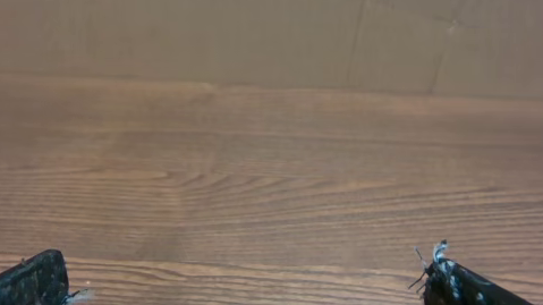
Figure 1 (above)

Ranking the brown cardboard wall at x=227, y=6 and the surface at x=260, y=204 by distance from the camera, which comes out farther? brown cardboard wall at x=227, y=6
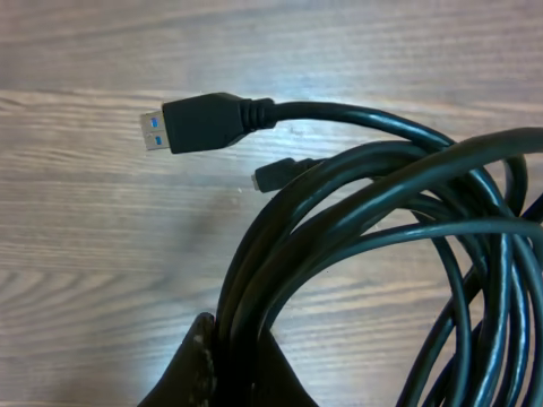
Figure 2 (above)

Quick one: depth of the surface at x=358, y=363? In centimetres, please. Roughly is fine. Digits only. 35
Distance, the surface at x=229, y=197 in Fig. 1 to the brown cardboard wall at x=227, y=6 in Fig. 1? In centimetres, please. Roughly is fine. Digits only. 32
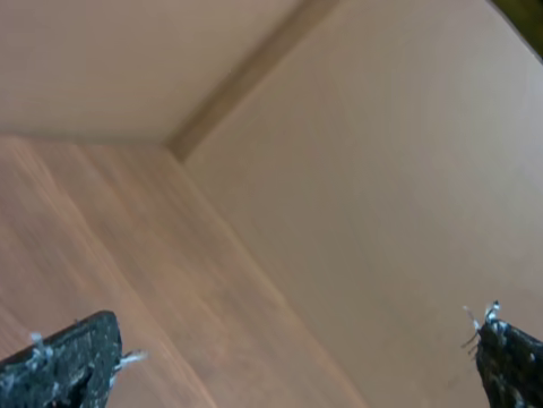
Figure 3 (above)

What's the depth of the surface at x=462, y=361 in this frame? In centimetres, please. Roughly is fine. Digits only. 76
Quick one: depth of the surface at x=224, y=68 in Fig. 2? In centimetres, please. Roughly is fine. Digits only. 32
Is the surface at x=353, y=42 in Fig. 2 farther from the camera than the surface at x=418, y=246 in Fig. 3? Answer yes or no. No.
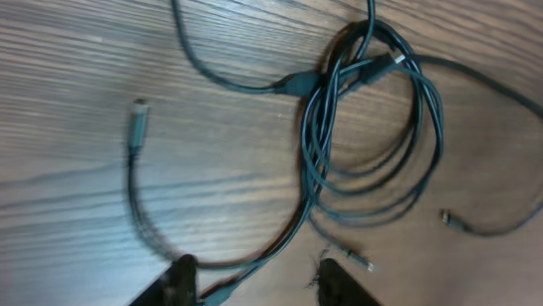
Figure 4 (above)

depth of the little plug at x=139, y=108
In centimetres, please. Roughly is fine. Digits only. 21
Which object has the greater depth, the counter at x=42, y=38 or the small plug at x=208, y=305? small plug
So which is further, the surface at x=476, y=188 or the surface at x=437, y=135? surface at x=476, y=188
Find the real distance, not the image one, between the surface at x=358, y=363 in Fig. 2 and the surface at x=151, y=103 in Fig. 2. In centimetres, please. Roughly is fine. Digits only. 30
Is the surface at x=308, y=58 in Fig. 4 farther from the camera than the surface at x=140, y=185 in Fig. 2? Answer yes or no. No.
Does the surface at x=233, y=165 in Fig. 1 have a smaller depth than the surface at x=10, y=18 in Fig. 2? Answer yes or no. No.
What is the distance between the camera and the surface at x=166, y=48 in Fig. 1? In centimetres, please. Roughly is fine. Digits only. 58
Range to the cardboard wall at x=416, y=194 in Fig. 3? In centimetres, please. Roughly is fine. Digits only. 78
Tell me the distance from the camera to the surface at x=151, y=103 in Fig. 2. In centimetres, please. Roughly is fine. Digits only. 31
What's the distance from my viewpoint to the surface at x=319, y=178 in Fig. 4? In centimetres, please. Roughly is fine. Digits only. 26
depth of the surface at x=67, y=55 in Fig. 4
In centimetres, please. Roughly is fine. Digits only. 19
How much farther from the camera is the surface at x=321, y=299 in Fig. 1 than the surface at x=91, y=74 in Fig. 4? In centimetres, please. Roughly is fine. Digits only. 9
